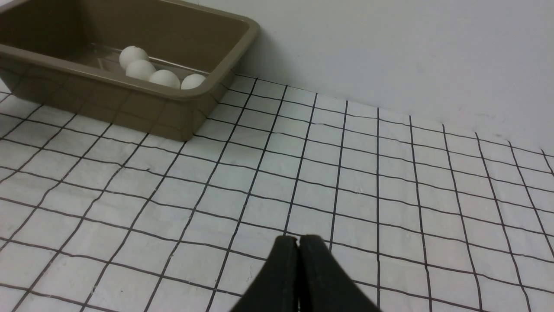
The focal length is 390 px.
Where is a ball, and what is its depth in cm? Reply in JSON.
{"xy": [133, 53], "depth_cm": 54.9}
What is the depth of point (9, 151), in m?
0.430
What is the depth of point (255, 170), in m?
0.462
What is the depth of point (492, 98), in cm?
54.4
